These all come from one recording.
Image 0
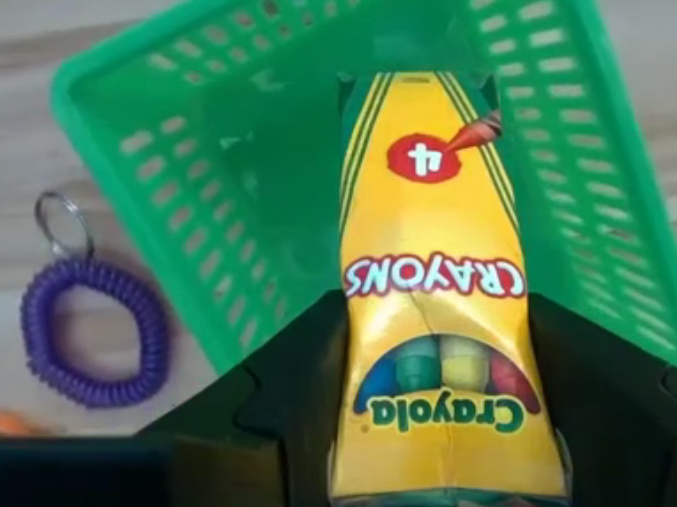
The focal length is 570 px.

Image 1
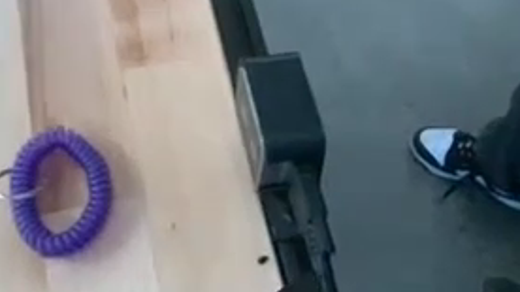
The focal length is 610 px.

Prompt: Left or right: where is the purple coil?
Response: left

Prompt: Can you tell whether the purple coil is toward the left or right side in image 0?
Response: left

